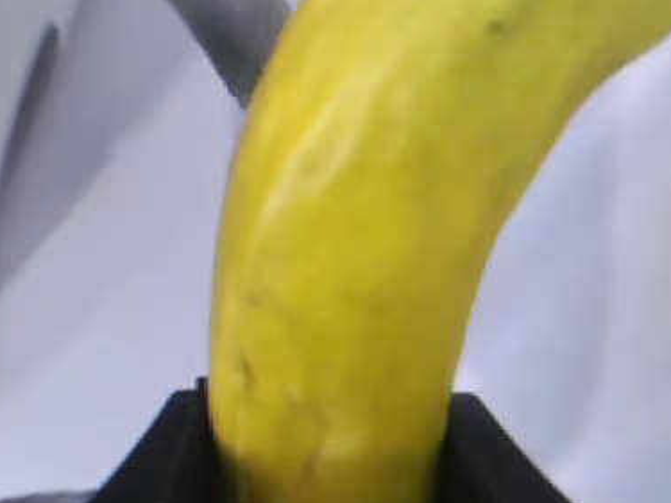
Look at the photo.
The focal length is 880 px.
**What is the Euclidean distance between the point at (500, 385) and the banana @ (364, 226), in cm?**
17.1 centimeters

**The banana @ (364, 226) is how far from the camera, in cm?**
8.7 centimeters

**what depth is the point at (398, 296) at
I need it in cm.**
9.0 centimeters

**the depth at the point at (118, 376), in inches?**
10.1 inches

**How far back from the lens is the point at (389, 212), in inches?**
3.4 inches

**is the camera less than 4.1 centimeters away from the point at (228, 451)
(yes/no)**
no

